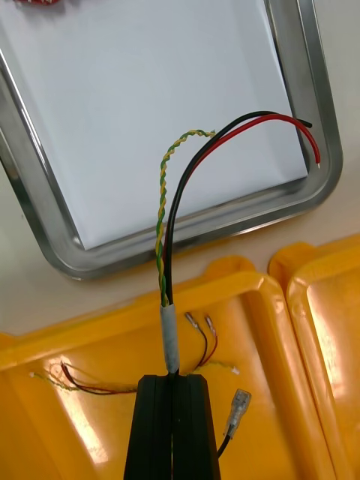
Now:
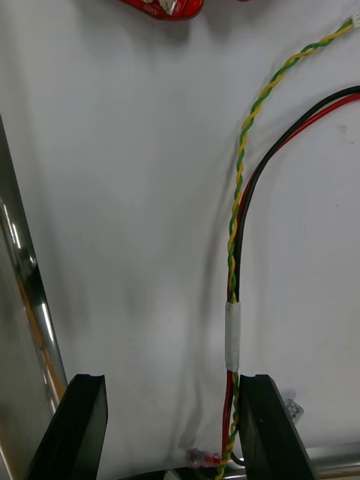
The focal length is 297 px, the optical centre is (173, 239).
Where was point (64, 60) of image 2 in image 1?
[24, 33]
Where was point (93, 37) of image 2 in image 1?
[32, 21]
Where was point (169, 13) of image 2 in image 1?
[51, 1]
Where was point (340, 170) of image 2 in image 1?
[147, 45]
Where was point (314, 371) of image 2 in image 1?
[180, 157]
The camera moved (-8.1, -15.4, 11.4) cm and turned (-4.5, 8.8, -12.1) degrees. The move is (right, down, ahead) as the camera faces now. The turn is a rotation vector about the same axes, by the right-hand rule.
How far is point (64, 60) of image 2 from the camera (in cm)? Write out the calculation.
Same point in image 1: (24, 33)
Lens distortion: too large to triangulate
Depth by eye: about 8.8 cm
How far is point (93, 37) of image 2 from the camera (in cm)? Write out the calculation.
Same point in image 1: (32, 21)
Lens distortion: too large to triangulate
Depth by eye: about 8.7 cm
